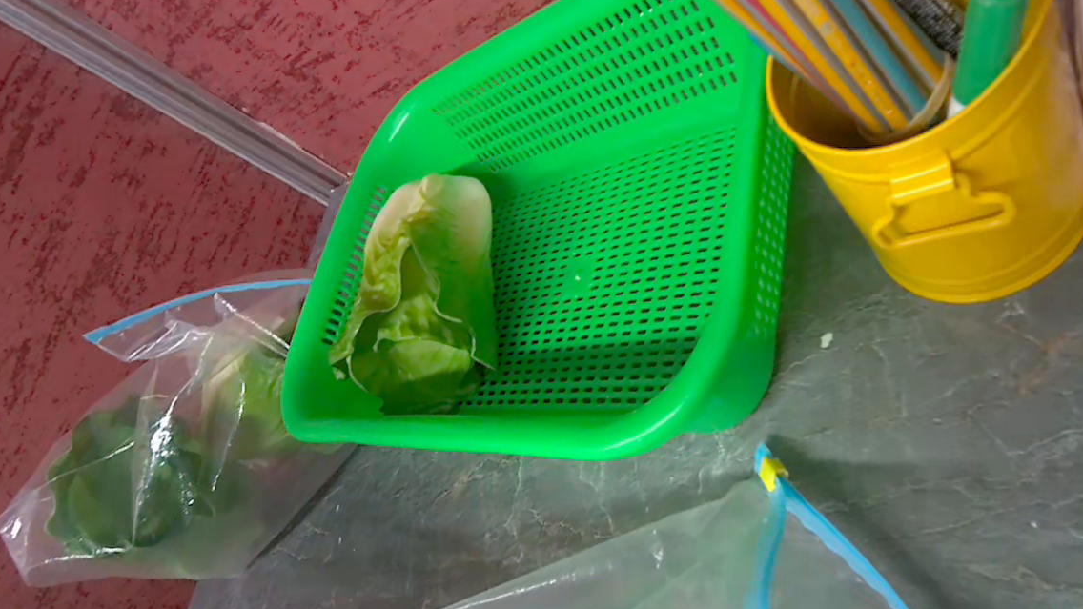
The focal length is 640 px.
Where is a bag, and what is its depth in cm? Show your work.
Position in the image: (174, 482)
Endpoints: (130, 316), (192, 579)
Size in the image = sqrt((192 - 130)**2 + (579 - 316)**2) = 270 px
True size ~ 18.3 cm
Depth = focal length * true size / size in the image = 640 * 18.3 / 270 = 43.4 cm
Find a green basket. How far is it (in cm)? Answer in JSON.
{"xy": [620, 141], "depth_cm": 46.3}
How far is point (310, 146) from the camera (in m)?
0.814
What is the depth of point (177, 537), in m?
0.447
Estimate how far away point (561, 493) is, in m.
0.389
